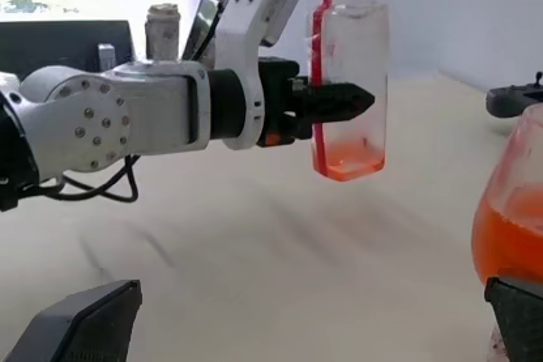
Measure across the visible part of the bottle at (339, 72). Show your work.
True size ≈ 5.6 cm
Endpoints: (311, 72), (387, 72)
Apparent size = 387 − 311 = 76 px
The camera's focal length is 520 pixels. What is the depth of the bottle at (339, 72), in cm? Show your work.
Distance from the camera = focal length × true size ÷ apparent size = 520 × 5.6 ÷ 76 = 38.3 cm
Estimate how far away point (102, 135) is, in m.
0.301
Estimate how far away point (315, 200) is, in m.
0.480
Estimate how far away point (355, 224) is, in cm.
44.9
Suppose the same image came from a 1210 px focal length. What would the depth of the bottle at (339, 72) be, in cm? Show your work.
Distance from the camera = focal length × true size ÷ apparent size = 1210 × 5.6 ÷ 76 = 89.2 cm
